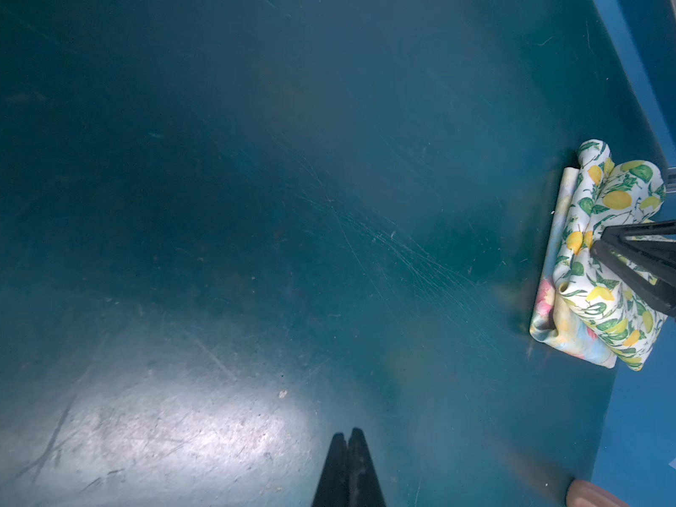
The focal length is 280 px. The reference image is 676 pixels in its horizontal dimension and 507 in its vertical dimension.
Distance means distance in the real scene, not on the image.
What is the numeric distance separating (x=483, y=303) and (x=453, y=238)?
0.08m

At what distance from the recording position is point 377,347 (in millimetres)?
213

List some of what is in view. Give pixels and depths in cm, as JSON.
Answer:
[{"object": "pastel flowered skirt", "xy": [570, 335], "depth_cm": 29.7}, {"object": "cream lemon-print skirt", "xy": [585, 269], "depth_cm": 27.5}]

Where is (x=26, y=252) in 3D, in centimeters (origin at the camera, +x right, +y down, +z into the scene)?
(-12.9, -0.1, 12.2)

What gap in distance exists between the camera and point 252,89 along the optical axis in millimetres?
156

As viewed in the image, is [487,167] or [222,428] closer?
[222,428]

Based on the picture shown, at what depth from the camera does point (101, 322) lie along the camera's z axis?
136 mm

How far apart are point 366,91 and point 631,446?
2.198 ft

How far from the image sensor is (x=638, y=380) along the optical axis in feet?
1.49

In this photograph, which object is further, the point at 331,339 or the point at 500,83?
the point at 500,83

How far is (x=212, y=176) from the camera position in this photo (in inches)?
5.95

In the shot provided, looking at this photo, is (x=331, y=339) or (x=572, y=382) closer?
(x=331, y=339)

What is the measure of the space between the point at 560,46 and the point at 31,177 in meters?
0.43

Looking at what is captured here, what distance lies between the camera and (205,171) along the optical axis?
14.9cm

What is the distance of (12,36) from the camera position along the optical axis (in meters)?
0.12

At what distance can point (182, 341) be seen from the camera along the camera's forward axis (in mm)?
152

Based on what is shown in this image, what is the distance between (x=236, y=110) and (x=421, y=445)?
281 millimetres

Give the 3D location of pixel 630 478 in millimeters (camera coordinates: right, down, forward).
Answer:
(484, 348, 439)
